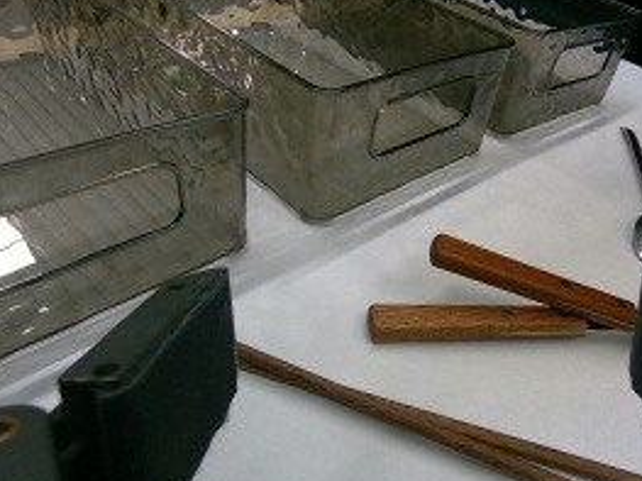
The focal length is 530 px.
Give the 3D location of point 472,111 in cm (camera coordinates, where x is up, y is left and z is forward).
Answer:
(7.9, -9.2, 31.6)

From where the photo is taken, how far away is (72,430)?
0.067 metres

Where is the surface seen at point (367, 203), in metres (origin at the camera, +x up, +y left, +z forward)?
(0.021, -0.027, 0.302)

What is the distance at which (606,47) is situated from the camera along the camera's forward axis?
15.12 inches

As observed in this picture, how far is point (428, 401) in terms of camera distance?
20.5 cm

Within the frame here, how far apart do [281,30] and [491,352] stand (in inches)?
14.52

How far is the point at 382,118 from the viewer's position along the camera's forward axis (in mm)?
373

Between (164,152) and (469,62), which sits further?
(469,62)

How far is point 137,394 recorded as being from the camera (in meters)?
0.066

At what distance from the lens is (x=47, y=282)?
0.204 meters

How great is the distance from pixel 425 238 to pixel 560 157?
151mm

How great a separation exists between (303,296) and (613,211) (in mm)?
211

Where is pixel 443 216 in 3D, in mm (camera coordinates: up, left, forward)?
(14, -70, 299)

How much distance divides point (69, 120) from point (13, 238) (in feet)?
0.363

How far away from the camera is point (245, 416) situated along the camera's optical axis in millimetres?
198

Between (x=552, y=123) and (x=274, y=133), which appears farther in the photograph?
(x=552, y=123)

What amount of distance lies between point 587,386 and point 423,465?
8.4cm

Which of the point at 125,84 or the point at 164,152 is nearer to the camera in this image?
the point at 164,152

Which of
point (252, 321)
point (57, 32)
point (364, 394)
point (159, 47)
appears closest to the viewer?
point (364, 394)

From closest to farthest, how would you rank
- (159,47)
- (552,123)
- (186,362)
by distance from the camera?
1. (186,362)
2. (159,47)
3. (552,123)

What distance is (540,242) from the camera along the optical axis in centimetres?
28.6

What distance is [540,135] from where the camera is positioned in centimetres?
38.3

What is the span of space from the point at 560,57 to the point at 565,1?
12.3 centimetres
